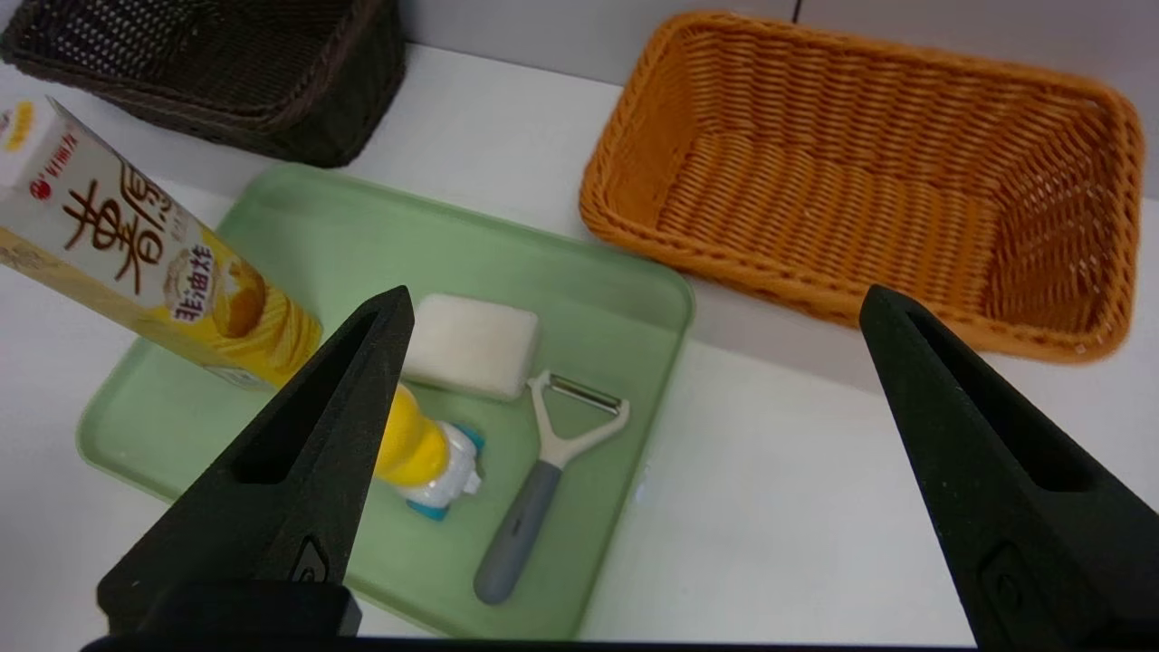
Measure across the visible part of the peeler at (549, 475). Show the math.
Actual size ≈ 13.9 cm
Opposite edges: (502, 601), (584, 384)
Size in pixels = √((584 − 502)² + (601 − 384)²) = 232 px
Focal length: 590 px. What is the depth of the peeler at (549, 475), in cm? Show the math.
Distance from the camera = focal length × actual size ÷ size in pixels = 590 × 13.9 ÷ 232 = 35.3 cm
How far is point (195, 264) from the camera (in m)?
0.314
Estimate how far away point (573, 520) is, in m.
0.357
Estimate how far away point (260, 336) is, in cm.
36.6
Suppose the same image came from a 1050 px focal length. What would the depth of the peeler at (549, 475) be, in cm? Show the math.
Distance from the camera = focal length × actual size ÷ size in pixels = 1050 × 13.9 ÷ 232 = 62.9 cm
